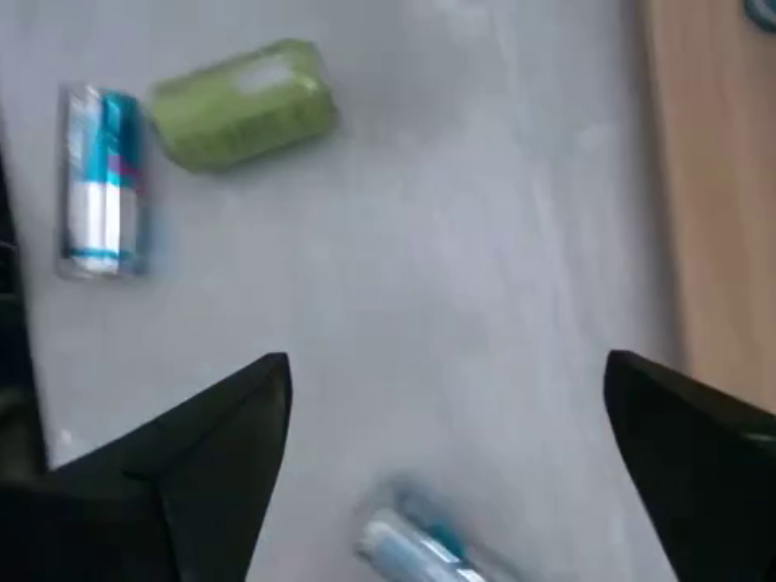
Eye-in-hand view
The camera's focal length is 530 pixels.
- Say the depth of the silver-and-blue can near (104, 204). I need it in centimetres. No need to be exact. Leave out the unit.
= 37
